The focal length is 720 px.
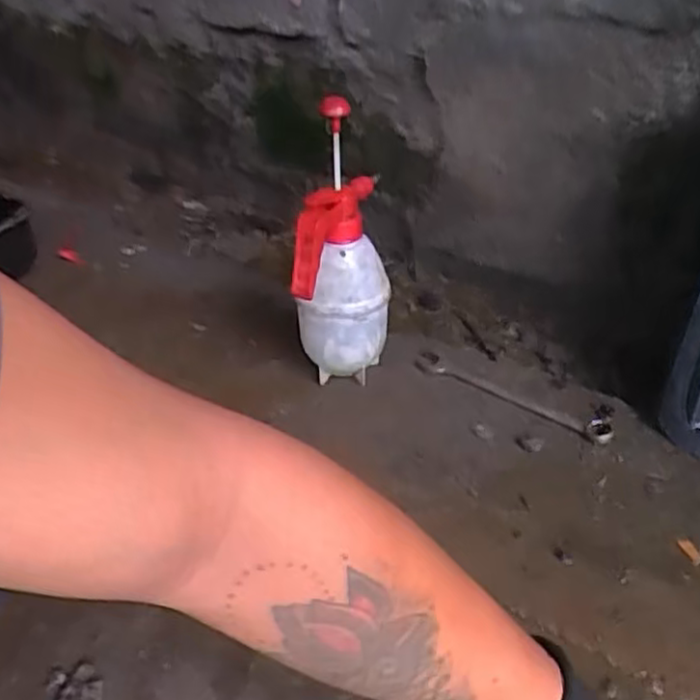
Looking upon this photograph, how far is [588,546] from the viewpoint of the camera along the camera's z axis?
2.266 ft

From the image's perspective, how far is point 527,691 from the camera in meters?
0.338

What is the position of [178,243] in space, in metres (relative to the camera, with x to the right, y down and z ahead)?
(-0.312, -0.194, 1.322)

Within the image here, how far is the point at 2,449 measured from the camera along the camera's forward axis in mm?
189

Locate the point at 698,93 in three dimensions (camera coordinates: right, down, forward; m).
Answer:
(0.439, -0.324, 0.913)

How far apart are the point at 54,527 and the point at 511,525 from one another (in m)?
0.572

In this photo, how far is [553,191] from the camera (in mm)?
1053

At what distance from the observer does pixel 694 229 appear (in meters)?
1.068

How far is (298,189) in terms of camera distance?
137.9 centimetres

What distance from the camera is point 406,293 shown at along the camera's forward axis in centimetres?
119.4

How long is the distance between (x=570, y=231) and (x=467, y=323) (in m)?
0.208

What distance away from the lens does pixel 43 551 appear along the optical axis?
0.649ft

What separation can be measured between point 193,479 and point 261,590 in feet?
0.200

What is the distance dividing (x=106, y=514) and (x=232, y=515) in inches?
1.99

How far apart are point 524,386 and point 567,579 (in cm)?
30.1

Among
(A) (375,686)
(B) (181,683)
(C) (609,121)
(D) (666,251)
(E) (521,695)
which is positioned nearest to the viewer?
(A) (375,686)

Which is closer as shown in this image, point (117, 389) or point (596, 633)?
point (117, 389)

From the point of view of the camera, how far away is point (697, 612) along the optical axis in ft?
2.095

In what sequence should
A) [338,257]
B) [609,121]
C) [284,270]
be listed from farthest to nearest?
[284,270] > [609,121] > [338,257]

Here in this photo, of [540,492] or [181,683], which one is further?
[540,492]

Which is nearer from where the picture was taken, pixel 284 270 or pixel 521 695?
pixel 521 695

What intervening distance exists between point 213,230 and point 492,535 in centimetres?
89.5

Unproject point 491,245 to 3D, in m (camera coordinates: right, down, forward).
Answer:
(0.222, -0.164, 1.138)
